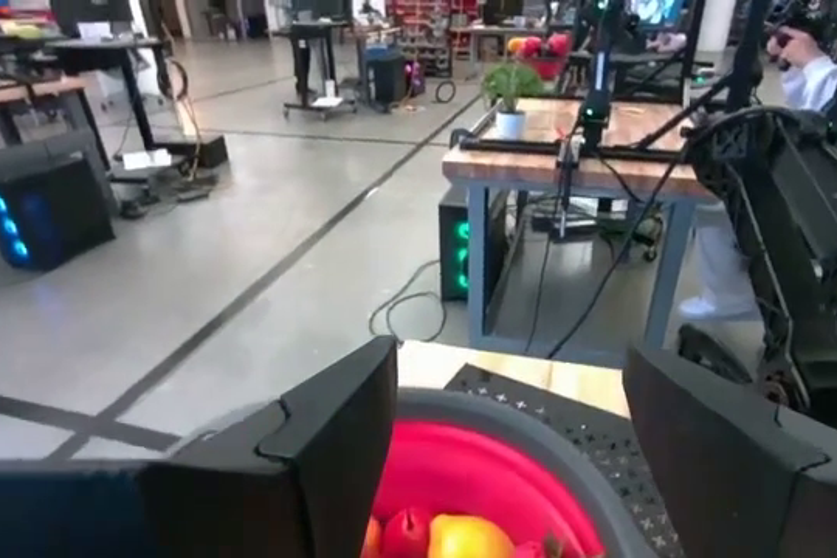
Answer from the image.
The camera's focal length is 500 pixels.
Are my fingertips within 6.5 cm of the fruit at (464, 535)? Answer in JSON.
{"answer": false}
